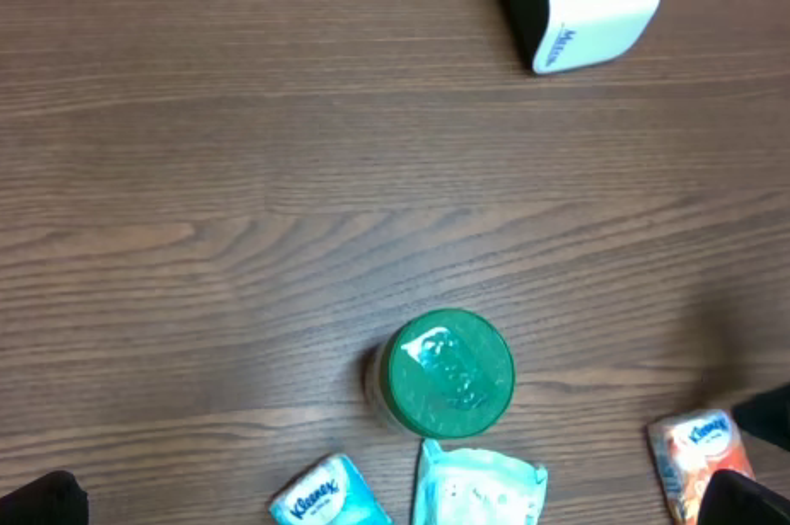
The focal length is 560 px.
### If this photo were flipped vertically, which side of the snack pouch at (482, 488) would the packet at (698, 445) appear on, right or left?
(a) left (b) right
b

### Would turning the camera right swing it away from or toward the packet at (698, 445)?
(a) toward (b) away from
a

